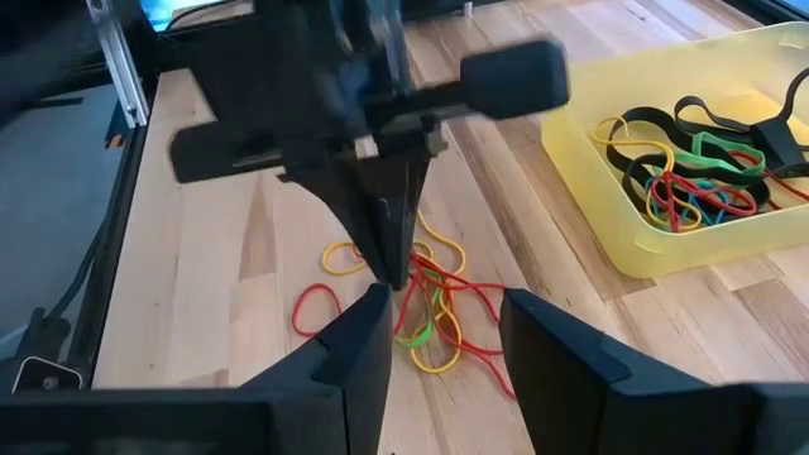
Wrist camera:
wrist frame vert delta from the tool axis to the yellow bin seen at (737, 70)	up by 6 centimeters
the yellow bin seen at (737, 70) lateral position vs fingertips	right by 30 centimeters
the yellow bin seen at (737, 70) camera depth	39 centimeters
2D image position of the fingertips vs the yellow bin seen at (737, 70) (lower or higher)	lower
